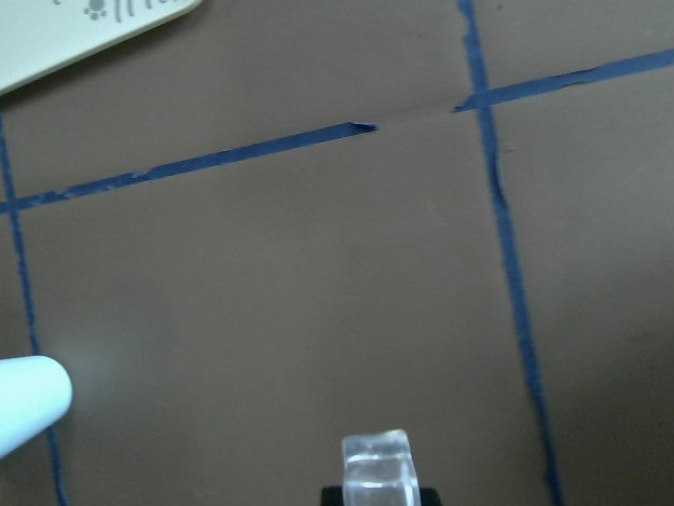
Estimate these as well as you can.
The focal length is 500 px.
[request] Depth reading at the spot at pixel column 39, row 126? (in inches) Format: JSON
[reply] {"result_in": 16.4}
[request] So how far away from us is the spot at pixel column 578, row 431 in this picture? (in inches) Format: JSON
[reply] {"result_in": 12.3}
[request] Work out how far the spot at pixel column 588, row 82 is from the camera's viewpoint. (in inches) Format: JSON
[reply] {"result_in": 11.8}
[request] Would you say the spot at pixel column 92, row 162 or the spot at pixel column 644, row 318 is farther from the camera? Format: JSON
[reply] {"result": "spot at pixel column 92, row 162"}
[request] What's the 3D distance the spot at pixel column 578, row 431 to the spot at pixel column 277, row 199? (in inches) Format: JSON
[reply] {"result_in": 9.8}
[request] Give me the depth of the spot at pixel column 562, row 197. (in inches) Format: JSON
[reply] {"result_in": 12.1}
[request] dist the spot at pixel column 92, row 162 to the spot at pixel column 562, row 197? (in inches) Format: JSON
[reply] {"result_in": 13.9}
